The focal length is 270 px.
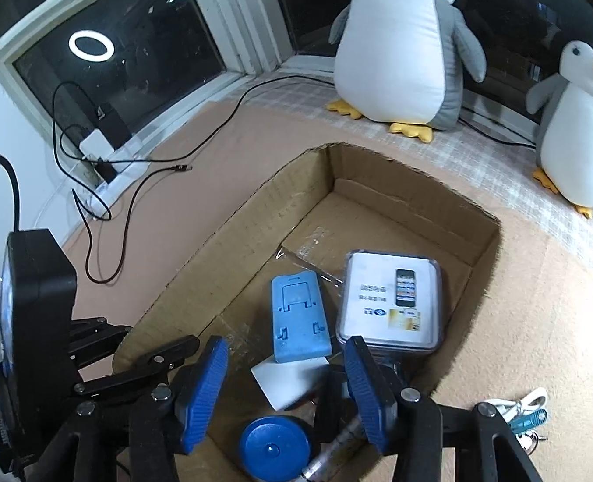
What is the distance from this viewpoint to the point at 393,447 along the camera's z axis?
0.056 meters

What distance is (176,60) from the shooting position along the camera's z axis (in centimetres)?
42.5

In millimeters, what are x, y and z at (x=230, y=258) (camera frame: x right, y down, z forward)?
(-52, 14, 209)

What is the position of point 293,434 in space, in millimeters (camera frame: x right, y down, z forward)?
(-1, 124, 141)

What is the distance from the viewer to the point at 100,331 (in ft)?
0.509

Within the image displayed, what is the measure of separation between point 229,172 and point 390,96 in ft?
0.736

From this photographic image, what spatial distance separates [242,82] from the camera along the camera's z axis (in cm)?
51.4

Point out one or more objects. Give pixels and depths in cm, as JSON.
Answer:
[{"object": "white charger", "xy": [287, 382], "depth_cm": 15.5}, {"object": "white boxed case", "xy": [390, 303], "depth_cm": 16.3}, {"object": "blue phone stand", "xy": [298, 318], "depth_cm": 18.2}, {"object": "blue round disc", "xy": [275, 448], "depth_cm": 13.8}, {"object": "open cardboard box", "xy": [213, 274], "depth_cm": 20.1}]

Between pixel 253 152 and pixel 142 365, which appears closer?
pixel 142 365

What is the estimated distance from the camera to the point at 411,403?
65 mm

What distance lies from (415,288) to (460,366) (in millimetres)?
75

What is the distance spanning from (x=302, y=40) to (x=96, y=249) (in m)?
0.559

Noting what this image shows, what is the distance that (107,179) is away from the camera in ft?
1.181

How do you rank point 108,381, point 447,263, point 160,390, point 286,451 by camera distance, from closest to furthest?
1. point 160,390
2. point 108,381
3. point 286,451
4. point 447,263

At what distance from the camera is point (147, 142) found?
43.3 cm

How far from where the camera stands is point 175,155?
0.395 meters

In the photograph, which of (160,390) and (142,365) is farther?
(142,365)

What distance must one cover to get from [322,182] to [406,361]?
6.78 inches
